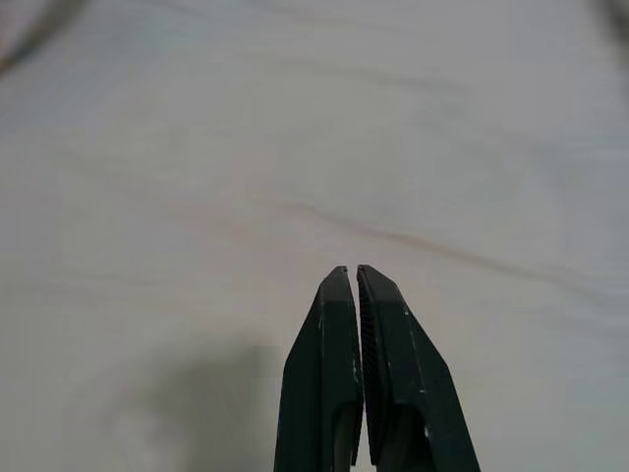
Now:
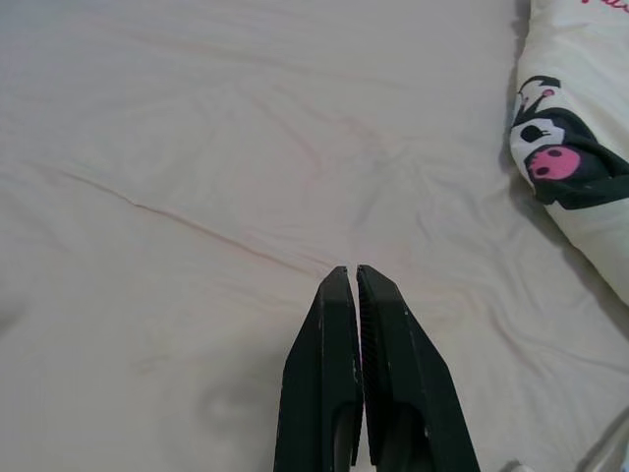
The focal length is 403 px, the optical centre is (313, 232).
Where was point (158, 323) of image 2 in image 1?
hidden
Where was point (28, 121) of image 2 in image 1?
[213, 174]
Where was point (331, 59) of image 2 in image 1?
[474, 84]
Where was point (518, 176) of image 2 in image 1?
out of view
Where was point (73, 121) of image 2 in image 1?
[258, 170]
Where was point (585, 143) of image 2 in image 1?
out of view
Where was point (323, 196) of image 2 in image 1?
[537, 224]
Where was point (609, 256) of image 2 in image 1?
out of view
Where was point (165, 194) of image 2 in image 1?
[389, 238]
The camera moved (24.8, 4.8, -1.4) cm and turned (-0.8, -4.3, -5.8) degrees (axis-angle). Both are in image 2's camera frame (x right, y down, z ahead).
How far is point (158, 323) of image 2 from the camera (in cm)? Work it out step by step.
Same point in image 1: hidden, so can't triangulate
Estimated depth ≈ 32.9 cm
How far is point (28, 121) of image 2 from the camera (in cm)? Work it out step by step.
Same point in image 1: (213, 174)
Lens distortion: small
Corrected for the turn = (213, 174) rotated by (0.8, 4.3, 5.8) degrees = (251, 161)
Disparity in x = 251 − 28 = 223 px
Pixels from centre = 251 − 313 = -62 px
Depth = (focal length × move right − pixels from centre × move ahead) ÷ disparity = (403 × 24.8 − (-62) × (-1.4)) ÷ 223 = (9994.4 − 86.8) ÷ 223 = 9907.6 ÷ 223 = 44.4 cm
